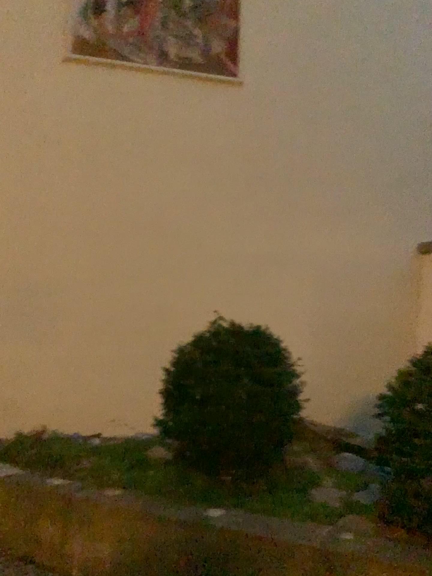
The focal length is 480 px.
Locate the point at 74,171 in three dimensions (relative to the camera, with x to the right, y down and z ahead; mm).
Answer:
(-1363, -1071, 4668)

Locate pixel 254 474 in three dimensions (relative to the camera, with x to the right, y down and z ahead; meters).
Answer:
(0.24, 1.18, 2.95)

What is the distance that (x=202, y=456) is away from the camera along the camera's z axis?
9.96ft

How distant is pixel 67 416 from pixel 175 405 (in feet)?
6.03

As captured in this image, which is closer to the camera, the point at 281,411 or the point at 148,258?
the point at 281,411

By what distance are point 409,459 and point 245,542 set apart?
92 cm

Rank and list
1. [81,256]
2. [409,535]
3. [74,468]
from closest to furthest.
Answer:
[409,535] → [74,468] → [81,256]

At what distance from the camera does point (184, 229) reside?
16.1ft

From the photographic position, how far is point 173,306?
4.83m

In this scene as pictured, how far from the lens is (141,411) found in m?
4.66

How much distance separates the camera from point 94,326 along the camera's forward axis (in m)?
4.64

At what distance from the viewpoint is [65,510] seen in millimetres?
3082

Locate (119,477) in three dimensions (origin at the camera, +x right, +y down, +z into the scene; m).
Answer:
(-0.62, 1.27, 3.13)

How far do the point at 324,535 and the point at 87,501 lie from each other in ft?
4.86

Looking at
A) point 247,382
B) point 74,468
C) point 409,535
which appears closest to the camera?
point 409,535

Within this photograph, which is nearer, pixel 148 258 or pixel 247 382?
pixel 247 382

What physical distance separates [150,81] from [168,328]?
251 centimetres

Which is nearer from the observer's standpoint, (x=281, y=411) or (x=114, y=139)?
(x=281, y=411)

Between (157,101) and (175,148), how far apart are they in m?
0.51

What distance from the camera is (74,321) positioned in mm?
4598

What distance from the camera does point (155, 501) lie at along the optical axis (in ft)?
9.17

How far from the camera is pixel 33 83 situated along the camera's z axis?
15.2ft

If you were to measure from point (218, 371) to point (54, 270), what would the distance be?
2.36 metres
